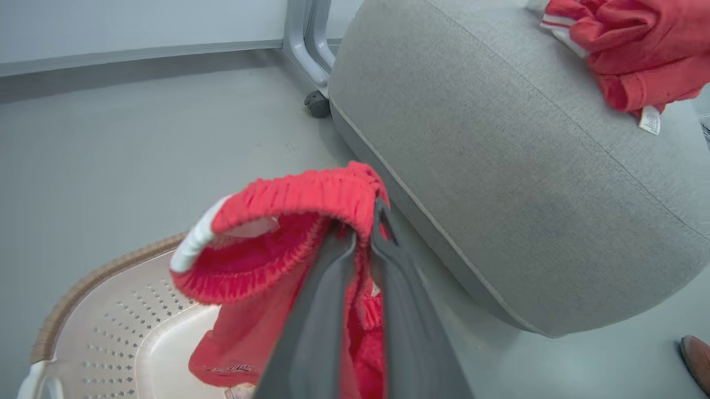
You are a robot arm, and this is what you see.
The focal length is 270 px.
**What depth does the camera see the spot at 553,190 at? In cm, please. Just the number.**
27.7

**Depth reading at the spot at 310,15? In cm, please. Just the number.**
59.6

**Where along the depth axis is the spot at 488,377, counting from the camera? In cm, please. Just the number.**
39.8

**Please report how much more distance separates the camera from the spot at 105,111 than from the spot at 378,36. In cm, please. Just the number.**
6.2

**distance from camera to the spot at 298,130? In cm, please. Just the number.**
57.5

**Tell me the distance from the viewpoint to the spot at 97,26. In cm, please. Just the number.**
39.3

**Distance, the spot at 298,130 to the spot at 310,15? In cm, please. Just the number.**
26.5

